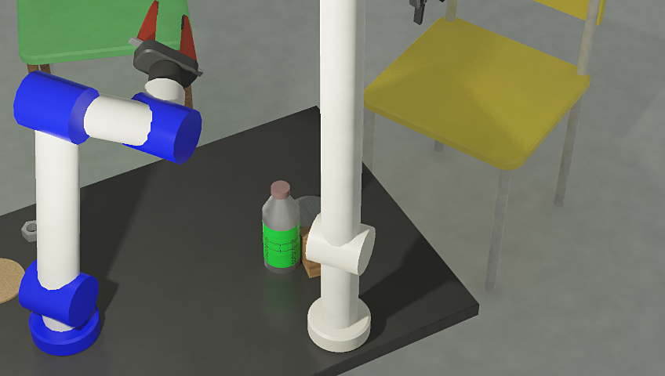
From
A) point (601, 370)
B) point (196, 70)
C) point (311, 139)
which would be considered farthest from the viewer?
point (601, 370)

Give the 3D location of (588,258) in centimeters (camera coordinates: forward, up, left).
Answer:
(350.4, -18.5, -66.9)

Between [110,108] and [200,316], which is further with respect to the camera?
[200,316]

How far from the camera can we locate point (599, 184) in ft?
12.156

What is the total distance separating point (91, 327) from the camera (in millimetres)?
2079

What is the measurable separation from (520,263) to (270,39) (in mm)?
1155

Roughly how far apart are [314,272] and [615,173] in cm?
175.2

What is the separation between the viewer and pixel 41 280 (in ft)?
6.606

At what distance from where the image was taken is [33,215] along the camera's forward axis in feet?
7.547

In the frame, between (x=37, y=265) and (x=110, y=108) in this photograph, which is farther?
(x=37, y=265)

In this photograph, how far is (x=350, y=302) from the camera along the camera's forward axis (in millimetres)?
2044

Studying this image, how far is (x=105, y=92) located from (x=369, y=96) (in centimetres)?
104.4

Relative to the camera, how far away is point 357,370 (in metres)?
3.236

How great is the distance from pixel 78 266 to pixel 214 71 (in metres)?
2.070

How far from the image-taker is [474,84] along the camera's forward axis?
3.292m

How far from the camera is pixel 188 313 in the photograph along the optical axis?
214.6 cm

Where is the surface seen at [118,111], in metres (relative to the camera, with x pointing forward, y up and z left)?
(1.888, 0.108, 0.302)

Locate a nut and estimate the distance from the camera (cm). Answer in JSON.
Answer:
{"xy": [29, 228], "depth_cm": 226.7}
